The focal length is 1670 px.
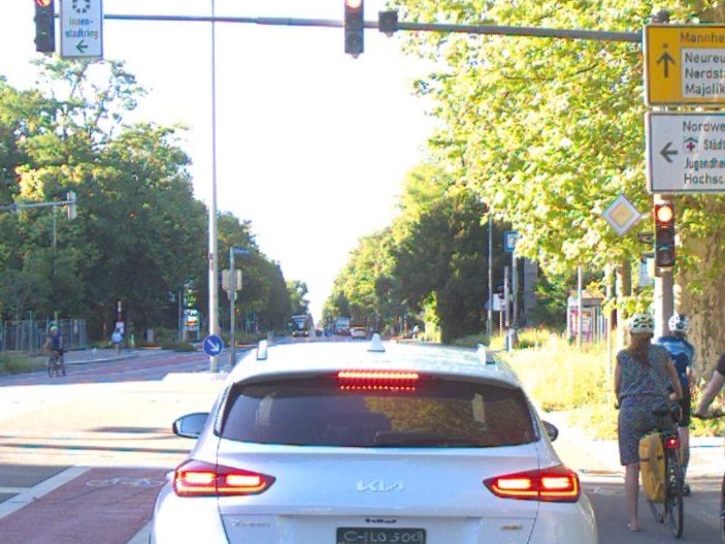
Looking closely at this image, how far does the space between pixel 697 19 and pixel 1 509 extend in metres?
15.4

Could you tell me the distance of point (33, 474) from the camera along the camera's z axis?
1799 cm

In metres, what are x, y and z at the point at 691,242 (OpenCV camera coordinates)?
(4.70, -0.41, 23.70)

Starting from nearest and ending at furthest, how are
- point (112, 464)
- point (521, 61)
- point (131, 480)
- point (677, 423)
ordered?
point (677, 423), point (131, 480), point (112, 464), point (521, 61)

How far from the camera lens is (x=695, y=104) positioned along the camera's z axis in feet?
73.2

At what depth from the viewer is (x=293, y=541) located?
20.0ft

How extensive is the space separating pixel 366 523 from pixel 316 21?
56.4 feet

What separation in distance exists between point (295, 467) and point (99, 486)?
35.9ft

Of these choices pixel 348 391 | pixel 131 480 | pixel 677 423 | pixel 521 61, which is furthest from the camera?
pixel 521 61

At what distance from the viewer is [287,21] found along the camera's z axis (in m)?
22.7

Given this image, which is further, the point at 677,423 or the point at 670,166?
the point at 670,166

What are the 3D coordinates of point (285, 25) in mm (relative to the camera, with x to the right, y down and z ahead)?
(-1045, -3185, 22782)

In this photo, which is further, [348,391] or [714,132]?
[714,132]

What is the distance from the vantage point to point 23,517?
13.9m

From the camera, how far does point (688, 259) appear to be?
81.7 feet

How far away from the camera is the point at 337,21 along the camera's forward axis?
22.7 metres

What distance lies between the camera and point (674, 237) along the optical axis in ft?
85.5

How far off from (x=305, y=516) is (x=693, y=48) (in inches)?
681

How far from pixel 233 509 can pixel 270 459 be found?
0.72 ft

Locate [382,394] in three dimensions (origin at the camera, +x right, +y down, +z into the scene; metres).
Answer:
(0.08, 0.45, 6.45)

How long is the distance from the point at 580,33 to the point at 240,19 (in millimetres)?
6125

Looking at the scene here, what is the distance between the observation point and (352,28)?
2243cm

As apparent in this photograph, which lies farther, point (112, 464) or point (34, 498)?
point (112, 464)
